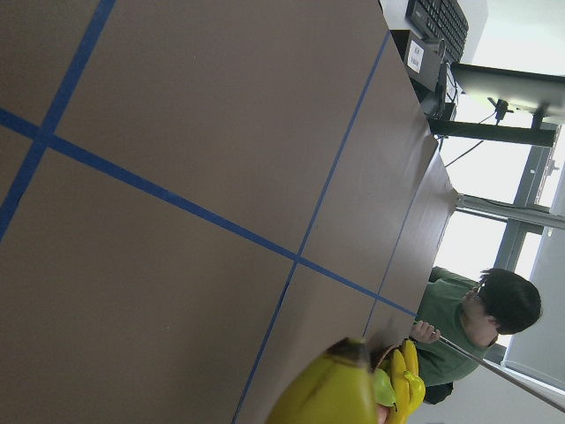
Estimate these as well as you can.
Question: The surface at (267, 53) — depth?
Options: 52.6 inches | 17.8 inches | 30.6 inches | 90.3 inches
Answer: 17.8 inches

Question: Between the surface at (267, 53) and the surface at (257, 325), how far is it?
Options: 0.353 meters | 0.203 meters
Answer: 0.353 meters

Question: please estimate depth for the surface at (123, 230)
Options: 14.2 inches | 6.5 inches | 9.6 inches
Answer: 14.2 inches

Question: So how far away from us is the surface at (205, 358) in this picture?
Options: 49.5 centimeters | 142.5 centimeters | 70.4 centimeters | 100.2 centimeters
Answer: 49.5 centimeters

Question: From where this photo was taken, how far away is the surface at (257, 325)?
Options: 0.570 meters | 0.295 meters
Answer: 0.570 meters

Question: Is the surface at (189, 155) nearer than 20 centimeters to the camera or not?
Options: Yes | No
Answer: No

